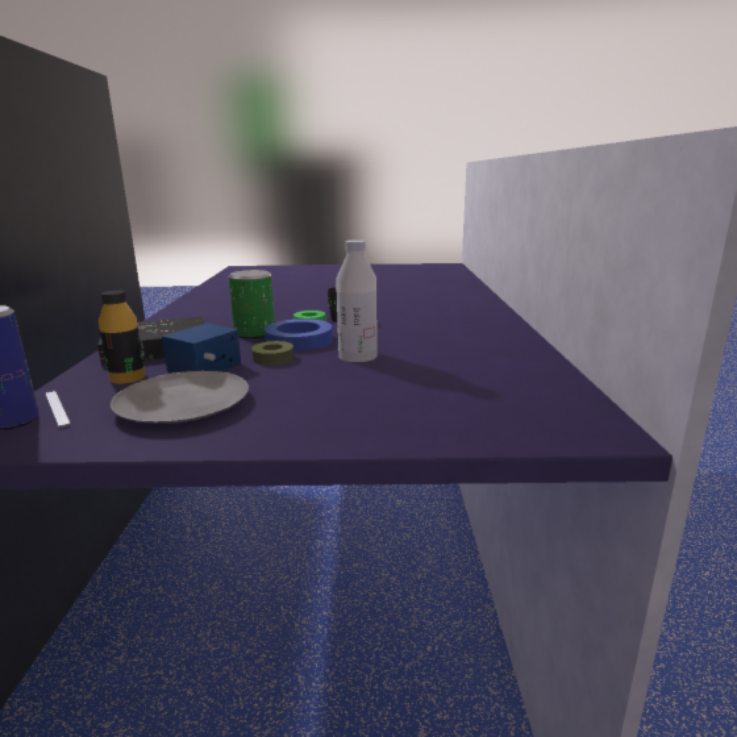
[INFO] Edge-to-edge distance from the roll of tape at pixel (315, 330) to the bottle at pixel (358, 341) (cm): 4.7
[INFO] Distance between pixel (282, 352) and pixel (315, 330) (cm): 10.5
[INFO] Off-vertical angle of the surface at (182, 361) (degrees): 0
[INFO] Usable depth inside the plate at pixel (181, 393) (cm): 1.1
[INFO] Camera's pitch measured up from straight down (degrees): 70
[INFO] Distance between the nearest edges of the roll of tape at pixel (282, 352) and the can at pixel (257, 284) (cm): 8.5
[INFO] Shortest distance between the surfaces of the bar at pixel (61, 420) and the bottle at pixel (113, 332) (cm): 6.9
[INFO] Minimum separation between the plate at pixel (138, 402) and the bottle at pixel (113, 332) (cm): 4.4
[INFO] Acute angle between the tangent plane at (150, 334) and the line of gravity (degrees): 88
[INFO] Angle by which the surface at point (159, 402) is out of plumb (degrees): 90
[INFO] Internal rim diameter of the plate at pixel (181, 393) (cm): 15.9
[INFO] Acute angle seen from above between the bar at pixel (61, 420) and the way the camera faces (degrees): 36
